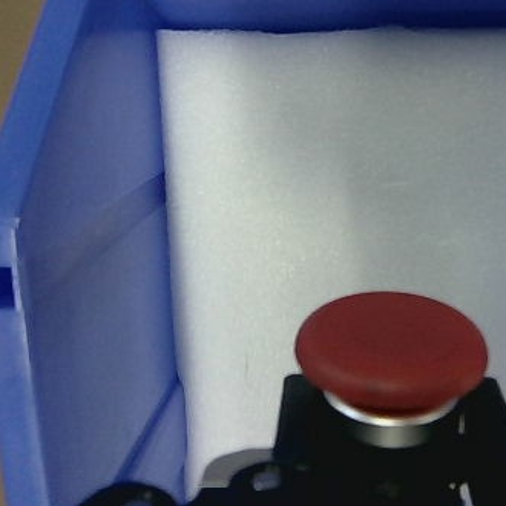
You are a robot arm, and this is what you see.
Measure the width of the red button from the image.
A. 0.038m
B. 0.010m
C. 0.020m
A
